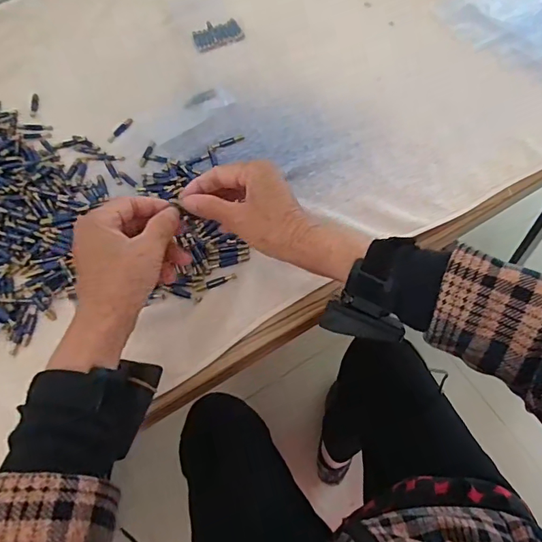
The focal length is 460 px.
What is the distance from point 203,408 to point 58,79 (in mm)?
484

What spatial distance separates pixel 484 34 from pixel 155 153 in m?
0.463

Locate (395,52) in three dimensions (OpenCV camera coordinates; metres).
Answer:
(0.174, -0.301, 0.597)

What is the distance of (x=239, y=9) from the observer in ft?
2.195

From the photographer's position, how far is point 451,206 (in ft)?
1.522

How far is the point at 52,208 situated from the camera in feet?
1.710

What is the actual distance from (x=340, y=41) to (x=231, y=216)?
38.8 centimetres

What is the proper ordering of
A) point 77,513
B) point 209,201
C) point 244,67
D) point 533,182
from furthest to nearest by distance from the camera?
point 244,67 → point 533,182 → point 209,201 → point 77,513

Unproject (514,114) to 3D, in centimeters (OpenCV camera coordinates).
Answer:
(30.0, -19.2, 51.0)

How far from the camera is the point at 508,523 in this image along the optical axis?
40.7 centimetres

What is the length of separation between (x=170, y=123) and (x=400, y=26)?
1.157ft

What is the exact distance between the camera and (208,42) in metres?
0.644

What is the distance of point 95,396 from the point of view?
1.035ft

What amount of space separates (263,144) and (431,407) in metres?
0.422

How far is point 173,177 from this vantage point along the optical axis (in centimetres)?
52.2

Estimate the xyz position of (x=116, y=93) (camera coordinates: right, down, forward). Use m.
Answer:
(-0.190, -0.228, 0.616)

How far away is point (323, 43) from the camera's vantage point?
0.626 metres

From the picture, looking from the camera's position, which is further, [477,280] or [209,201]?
[209,201]

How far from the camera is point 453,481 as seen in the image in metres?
0.492

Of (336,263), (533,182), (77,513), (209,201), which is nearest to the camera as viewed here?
(77,513)

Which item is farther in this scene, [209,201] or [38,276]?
[38,276]

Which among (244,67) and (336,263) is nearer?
(336,263)

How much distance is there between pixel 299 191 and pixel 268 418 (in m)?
0.672
